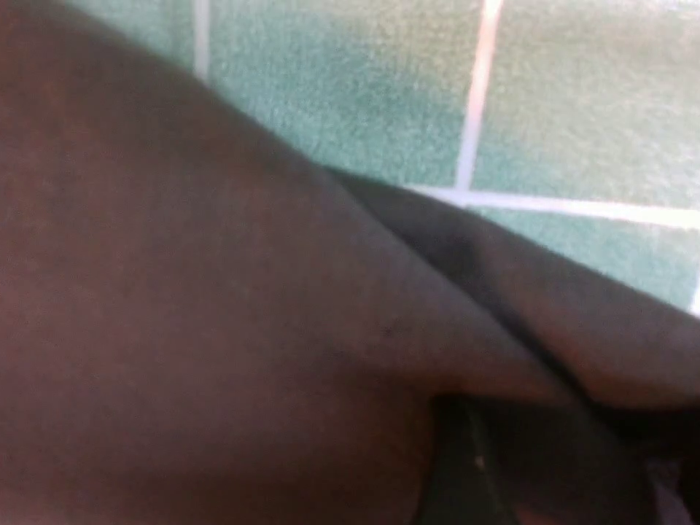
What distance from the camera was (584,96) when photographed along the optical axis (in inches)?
4.17

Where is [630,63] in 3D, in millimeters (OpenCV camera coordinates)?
(43, -31, 103)

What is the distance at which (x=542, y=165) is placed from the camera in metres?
0.110

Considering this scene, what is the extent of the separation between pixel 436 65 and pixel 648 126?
0.035m

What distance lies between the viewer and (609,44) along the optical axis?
10.3 cm

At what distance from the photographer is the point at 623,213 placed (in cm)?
11.2

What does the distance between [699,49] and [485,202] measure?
0.039 metres

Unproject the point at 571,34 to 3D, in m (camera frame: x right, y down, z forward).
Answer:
(0.034, -0.035, 0.103)

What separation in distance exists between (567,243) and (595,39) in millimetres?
33

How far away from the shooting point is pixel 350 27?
10.7cm

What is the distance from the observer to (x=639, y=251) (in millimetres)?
114

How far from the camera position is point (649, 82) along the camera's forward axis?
0.341 feet

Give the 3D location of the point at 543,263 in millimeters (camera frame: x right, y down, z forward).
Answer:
(34, 0, 115)

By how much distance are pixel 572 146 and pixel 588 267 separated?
2.2 cm

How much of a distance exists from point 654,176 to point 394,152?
0.043m

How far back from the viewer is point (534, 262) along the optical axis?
115mm

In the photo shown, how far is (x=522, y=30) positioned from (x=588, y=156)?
2.3 cm

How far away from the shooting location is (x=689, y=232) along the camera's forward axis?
112 millimetres
